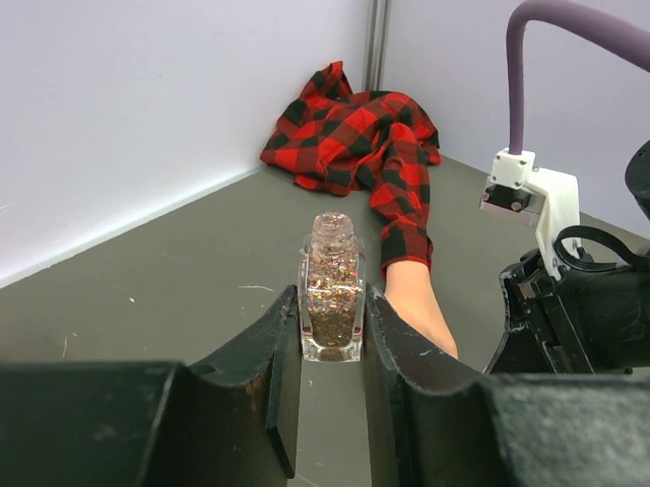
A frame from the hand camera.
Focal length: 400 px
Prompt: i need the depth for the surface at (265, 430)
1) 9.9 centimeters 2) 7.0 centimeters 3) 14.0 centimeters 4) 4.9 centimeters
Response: 2

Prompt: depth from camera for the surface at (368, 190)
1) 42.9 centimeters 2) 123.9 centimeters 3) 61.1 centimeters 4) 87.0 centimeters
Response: 3

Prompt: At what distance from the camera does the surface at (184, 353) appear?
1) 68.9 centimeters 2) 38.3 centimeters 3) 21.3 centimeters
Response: 2

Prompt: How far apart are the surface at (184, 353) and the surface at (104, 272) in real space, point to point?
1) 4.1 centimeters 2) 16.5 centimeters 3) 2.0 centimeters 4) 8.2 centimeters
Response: 2

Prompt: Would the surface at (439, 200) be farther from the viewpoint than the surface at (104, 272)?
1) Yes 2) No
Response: 1

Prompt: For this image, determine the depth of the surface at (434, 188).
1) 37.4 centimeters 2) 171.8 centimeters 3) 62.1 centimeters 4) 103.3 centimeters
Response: 3

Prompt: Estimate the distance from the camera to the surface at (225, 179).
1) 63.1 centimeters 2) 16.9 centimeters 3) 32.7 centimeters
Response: 1

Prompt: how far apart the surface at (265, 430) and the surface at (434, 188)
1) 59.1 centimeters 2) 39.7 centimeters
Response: 1

